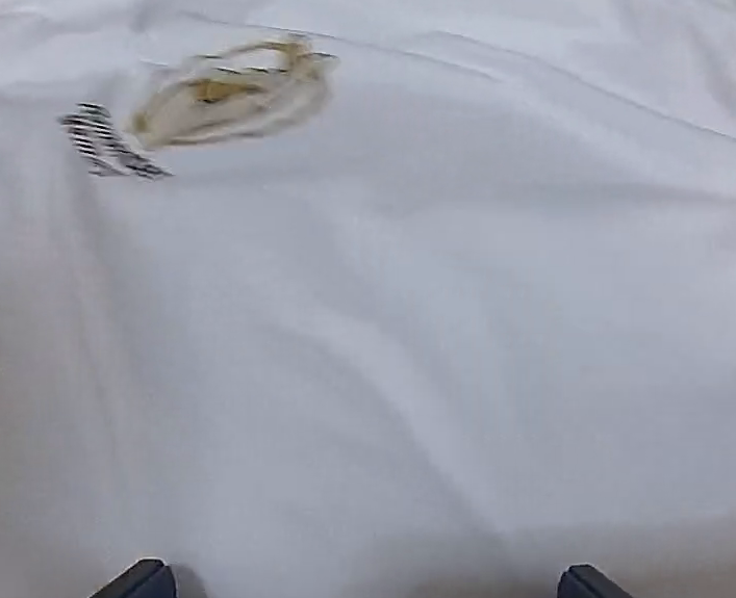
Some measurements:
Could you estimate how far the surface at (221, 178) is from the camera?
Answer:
25.8 cm
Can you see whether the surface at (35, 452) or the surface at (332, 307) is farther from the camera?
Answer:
the surface at (332, 307)
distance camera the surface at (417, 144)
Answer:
27.0 cm
